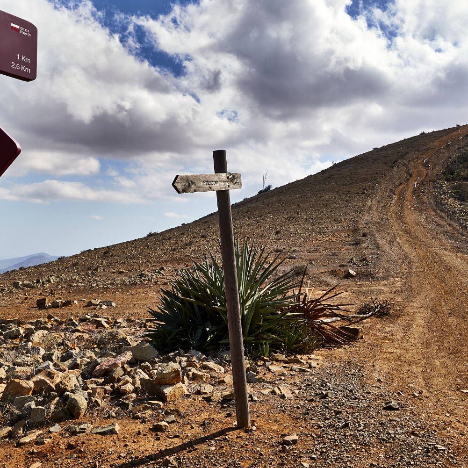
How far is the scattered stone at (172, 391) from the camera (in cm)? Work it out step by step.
Opposite edges: (157, 392), (185, 389)
Physical size ≈ 33.5 cm
Size in the image = √((185 - 157)² + (392 - 389)²) = 28 px
Focal length ≈ 470 px
Distance from the camera = focal length · physical size / size in the image = 470 · 33.5 / 28 = 562.3 cm
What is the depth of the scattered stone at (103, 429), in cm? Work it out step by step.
Opposite edges: (90, 431), (119, 428)
Physical size ≈ 28.7 cm
Size in the image = √((119 - 90)² + (431 - 428)²) = 29 px
Distance from the camera = focal length · physical size / size in the image = 470 · 28.7 / 29 = 465.1 cm
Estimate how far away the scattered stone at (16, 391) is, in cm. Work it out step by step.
Opposite edges: (2, 393), (33, 384)
Physical size ≈ 36.9 cm
Size in the image = √((33 - 2)² + (393 - 384)²) = 32 px
Distance from the camera = focal length · physical size / size in the image = 470 · 36.9 / 32 = 542.0 cm
